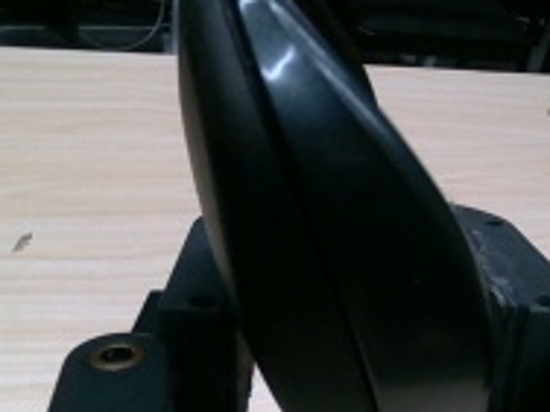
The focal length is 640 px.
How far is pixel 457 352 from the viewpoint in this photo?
7.0cm

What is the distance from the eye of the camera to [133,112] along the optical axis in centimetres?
45.2

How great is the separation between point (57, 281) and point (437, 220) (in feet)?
0.932

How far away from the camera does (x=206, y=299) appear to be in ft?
0.267

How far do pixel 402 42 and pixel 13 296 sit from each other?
1.121 metres

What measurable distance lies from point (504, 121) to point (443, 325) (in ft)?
1.626

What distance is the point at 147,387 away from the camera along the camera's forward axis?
6.8 cm

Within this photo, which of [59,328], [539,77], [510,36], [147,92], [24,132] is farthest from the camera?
[510,36]

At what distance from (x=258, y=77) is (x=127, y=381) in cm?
3.5

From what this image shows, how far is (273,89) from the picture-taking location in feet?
0.208

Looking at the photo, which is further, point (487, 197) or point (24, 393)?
point (487, 197)

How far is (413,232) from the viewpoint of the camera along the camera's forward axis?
0.066m

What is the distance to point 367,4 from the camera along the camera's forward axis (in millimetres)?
1276

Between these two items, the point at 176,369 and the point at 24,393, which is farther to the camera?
the point at 24,393

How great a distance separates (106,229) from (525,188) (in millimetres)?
289

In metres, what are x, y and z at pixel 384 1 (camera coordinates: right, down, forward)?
(0.219, -0.404, 1.287)

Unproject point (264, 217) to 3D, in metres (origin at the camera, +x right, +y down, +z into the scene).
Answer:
(-0.001, 0.001, 0.066)

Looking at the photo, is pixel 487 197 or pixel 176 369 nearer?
pixel 176 369

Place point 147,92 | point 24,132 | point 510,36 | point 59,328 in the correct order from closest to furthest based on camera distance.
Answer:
point 59,328, point 24,132, point 147,92, point 510,36

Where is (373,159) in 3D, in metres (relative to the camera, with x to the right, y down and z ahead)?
(0.010, -0.005, 0.064)

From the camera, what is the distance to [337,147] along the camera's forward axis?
6.4 centimetres

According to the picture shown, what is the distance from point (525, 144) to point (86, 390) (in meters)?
0.491

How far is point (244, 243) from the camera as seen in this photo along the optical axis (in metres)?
0.068
